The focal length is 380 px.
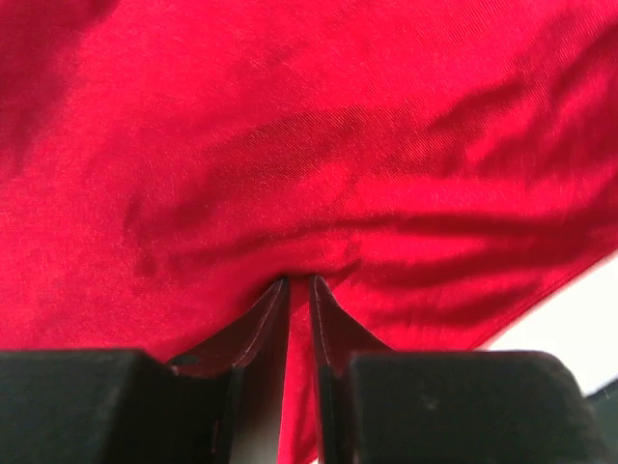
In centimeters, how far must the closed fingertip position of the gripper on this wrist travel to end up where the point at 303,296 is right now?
0.7

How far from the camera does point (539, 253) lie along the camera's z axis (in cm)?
15.9

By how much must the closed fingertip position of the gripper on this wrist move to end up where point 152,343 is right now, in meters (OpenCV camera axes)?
(-0.059, 0.025, 0.004)

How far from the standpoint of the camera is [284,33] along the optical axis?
107 millimetres

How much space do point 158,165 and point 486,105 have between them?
109mm

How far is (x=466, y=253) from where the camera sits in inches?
6.05

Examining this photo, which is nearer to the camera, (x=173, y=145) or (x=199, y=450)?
(x=199, y=450)

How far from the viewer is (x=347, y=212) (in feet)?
0.446

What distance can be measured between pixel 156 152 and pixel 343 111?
6.0cm

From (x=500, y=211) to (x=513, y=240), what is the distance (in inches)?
0.73

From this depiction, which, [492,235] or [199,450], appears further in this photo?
[492,235]

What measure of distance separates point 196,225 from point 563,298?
0.168m

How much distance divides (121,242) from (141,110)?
4.6cm

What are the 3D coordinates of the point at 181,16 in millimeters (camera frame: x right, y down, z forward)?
(-35, -59, 101)

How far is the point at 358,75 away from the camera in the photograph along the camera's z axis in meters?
0.115

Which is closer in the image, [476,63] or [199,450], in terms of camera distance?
[199,450]

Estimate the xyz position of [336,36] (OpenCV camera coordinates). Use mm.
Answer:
(7, -58, 109)

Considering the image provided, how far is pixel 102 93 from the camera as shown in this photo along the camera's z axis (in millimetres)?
108

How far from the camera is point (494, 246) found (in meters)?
0.154

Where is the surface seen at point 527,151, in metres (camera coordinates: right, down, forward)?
(0.078, -0.031, 0.135)

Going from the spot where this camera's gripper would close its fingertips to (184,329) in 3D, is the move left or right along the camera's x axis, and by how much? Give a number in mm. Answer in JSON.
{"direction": "left", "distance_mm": 44}

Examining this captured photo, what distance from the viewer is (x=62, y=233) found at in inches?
5.00

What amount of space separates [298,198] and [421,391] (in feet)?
0.340

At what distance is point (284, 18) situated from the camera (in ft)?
0.343

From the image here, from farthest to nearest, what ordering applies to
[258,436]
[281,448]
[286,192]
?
[281,448]
[286,192]
[258,436]

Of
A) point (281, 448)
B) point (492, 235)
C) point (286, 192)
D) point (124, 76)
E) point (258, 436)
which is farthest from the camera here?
point (281, 448)

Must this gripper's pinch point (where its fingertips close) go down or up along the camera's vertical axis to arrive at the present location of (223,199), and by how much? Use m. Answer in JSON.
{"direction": "up", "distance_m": 0.031}
